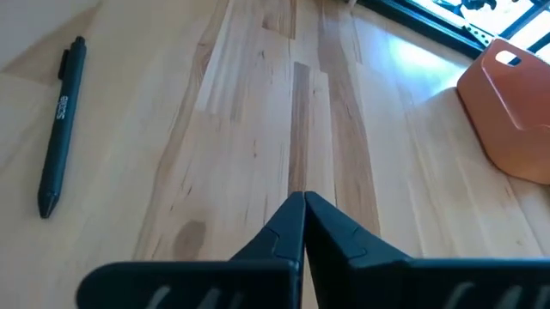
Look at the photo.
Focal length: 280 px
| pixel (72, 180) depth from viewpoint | 7 inches |
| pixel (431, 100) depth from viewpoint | 15 inches |
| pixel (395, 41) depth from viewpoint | 18 inches |
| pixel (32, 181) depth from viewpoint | 6 inches |
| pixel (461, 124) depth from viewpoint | 15 inches |
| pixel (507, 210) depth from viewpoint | 13 inches |
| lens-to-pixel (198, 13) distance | 12 inches |
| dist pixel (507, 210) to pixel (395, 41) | 11 inches |
